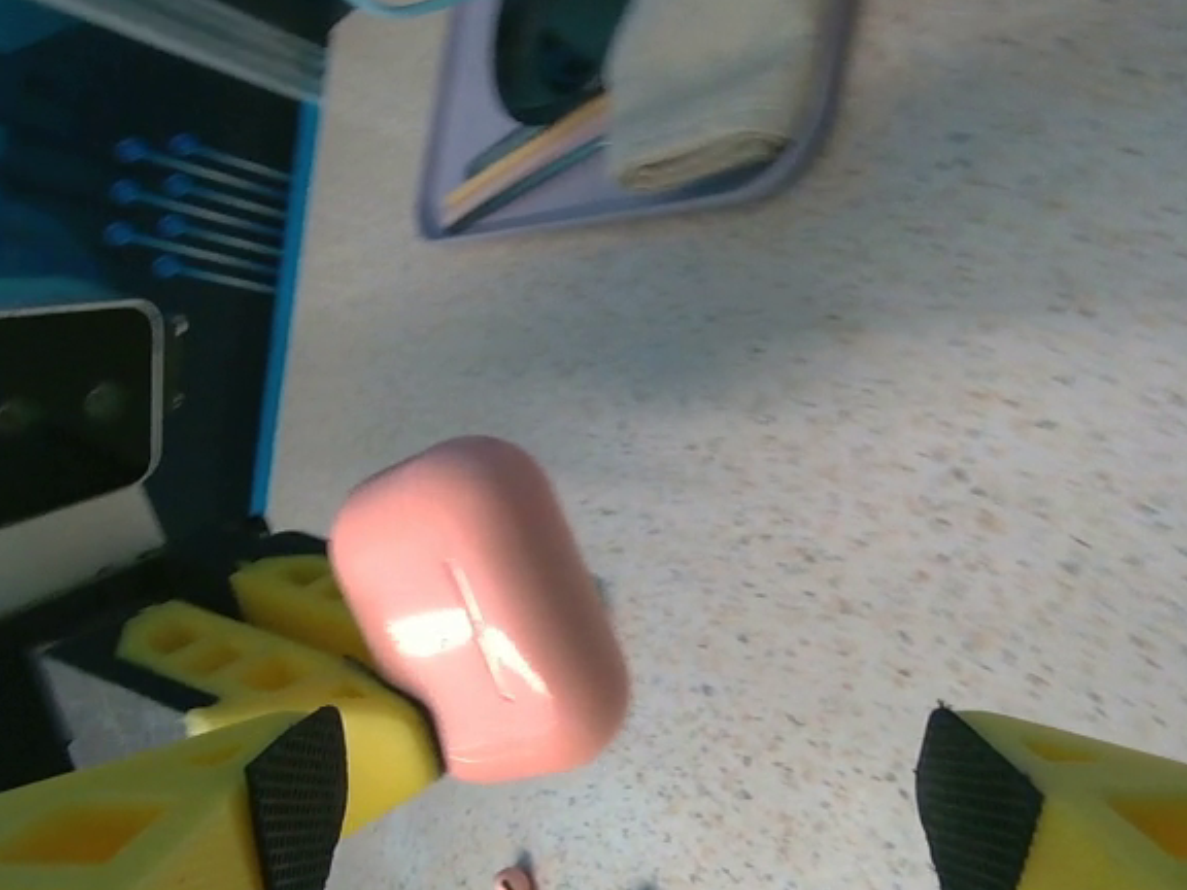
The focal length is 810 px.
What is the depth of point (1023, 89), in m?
0.237
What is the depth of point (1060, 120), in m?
0.227
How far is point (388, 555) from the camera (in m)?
0.134
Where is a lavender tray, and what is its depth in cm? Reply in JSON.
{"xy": [470, 118], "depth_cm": 48.4}
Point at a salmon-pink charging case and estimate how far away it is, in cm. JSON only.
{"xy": [464, 577], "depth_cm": 12.8}
